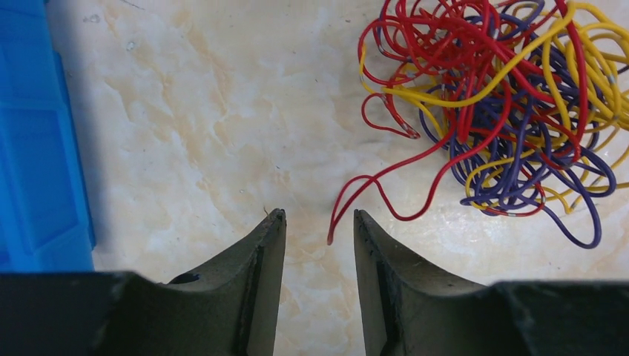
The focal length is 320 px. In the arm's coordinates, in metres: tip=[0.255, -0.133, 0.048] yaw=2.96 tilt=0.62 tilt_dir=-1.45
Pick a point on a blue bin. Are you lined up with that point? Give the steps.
Blue bin: pixel (47, 235)
Going straight down, the gripper lands at: (333, 193)
Error right in the image ≈ -0.142 m
Error up in the image ≈ -0.015 m
Image right, in the arm's axes = (cos(yaw), sin(yaw)) = (cos(2.96), sin(2.96)) = (-0.984, 0.181)
Image up, in the arm's axes = (-sin(yaw), cos(yaw)) = (-0.181, -0.984)
Move = error right × image right + error up × image up = -0.142 × (-0.984, 0.181) + (-0.015) × (-0.181, -0.984) = (0.142, -0.011) m
New position = tip + move = (0.255, -0.133) + (0.142, -0.011) = (0.397, -0.144) m
Distance to move = √(0.142² + (-0.011)²) = 0.142 m
Lined up (within 0.02 m)? 0.142 ≥ 0.02, so no
